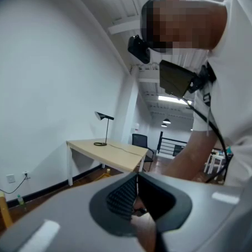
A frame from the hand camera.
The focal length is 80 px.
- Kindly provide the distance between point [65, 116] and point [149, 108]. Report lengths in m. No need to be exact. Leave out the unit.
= 4.2
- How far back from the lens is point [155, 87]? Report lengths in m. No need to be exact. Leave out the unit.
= 3.1
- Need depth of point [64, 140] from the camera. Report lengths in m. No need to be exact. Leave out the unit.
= 1.0
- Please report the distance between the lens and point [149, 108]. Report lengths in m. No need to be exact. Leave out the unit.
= 4.5
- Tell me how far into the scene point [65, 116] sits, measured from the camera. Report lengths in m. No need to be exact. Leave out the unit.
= 0.9
